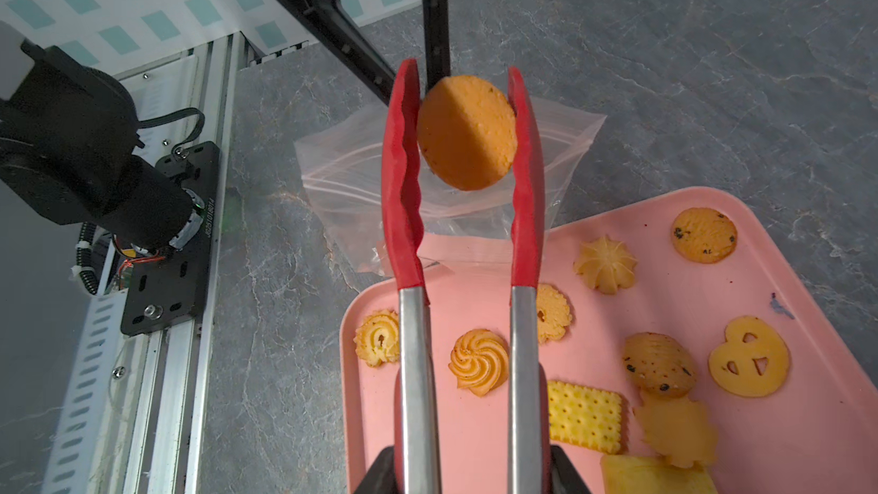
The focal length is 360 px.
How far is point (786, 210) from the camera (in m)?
0.26
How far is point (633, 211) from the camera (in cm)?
27.1
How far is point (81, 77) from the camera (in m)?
0.25
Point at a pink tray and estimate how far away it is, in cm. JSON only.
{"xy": [821, 471], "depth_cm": 19.3}
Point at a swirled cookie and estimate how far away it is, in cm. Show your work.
Location: (480, 361)
Edges: (463, 335), (495, 387)
Apparent size = √((495 − 463)² + (387 − 335)²) = 61 px
Physical size ≈ 3.9 cm
Depth = focal length × physical size / apparent size = 360 × 3.9 / 61 = 23.0 cm
